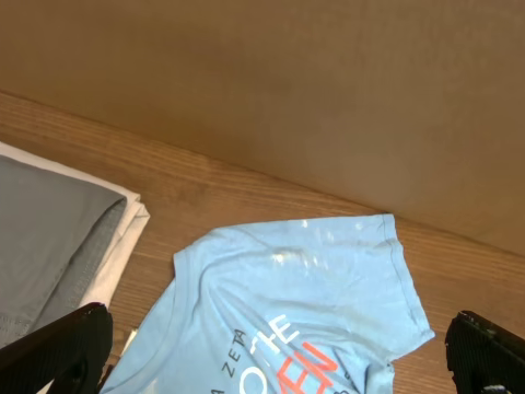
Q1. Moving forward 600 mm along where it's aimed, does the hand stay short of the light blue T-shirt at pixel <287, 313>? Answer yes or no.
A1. No.

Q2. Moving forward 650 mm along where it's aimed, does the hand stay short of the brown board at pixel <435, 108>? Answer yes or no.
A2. No.

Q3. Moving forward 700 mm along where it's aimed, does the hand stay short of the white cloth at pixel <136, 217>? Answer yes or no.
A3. No.

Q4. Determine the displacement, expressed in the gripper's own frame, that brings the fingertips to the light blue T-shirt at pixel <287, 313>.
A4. 6 mm right, 256 mm down and 268 mm forward.

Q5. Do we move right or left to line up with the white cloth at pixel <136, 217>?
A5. Left.

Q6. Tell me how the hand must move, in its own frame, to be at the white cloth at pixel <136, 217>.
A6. 178 mm left, 138 mm down and 306 mm forward.

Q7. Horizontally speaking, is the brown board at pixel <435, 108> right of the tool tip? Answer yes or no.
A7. Yes.

